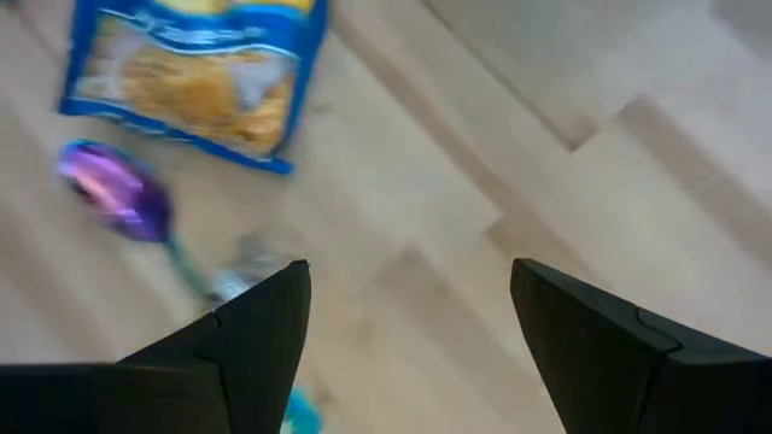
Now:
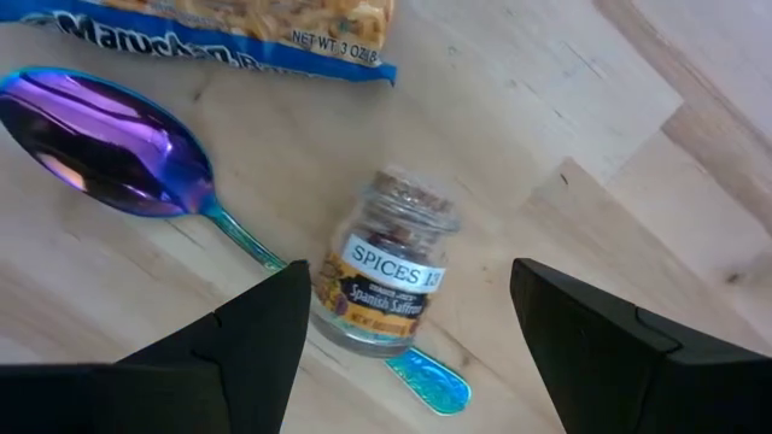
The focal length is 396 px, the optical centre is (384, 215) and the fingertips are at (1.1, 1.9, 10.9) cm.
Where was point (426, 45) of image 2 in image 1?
[317, 153]
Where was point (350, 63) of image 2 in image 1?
[248, 157]
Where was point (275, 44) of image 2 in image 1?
[213, 142]
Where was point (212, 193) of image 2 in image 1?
[169, 230]
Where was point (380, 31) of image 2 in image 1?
[268, 141]
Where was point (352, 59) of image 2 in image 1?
[250, 156]
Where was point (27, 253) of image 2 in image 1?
[60, 254]
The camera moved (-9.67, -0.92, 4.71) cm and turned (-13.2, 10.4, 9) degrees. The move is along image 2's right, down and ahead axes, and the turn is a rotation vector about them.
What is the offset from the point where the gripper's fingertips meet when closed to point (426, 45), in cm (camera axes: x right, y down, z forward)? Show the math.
In image 1: (317, 153)
Lens distortion: small
With the camera's turn undone = (317, 153) rotated by (13.2, -10.4, -9) degrees = (215, 67)
Disparity in x = 215 - 426 = -211 px
Pixels from centre = 215 - 384 = -169 px
Depth = (focal length × move right - pixels from centre × move ahead) / disparity = (396 × (-9.67) - (-169) × 4.71) / (-211) = (-3829.32 - (-795.99)) / (-211) = -3033.33 / (-211) = 14.4 cm
Right of the camera = (x - centre x) × depth / focal length = (426 - 384) × 14.4 / 396 = 1.5 cm
Down from the camera = (y - centre y) × depth / focal length = (45 - 215) × 14.4 / 396 = -6.2 cm
From the fingertips = (right, down, depth) - fingertips = (1.5, -6.2, 14.4) - (1.1, 1.9, 10.9) = (0.4, -8.1, 3.5) cm
Between the fingers? no
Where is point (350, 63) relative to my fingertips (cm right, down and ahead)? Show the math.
In image 1: (248, 157)
Lens distortion: small
With the camera's turn undone = (248, 157) rotated by (13.2, -10.4, -9) degrees = (133, 81)
Disparity in x = 133 - 350 = -217 px
Pixels from centre = 133 - 384 = -251 px
Depth = (focal length × move right - pixels from centre × move ahead) / disparity = (396 × (-9.67) - (-251) × 4.71) / (-217) = (-3829.32 - (-1182.21)) / (-217) = -2647.11 / (-217) = 12.2 cm
Right of the camera = (x - centre x) × depth / focal length = (350 - 384) × 12.2 / 396 = -1.0 cm
Down from the camera = (y - centre y) × depth / focal length = (63 - 215) × 12.2 / 396 = -4.7 cm
From the fingertips = (right, down, depth) - fingertips = (-1.0, -4.7, 12.2) - (1.1, 1.9, 10.9) = (-2.1, -6.6, 1.3) cm
Between the fingers? no
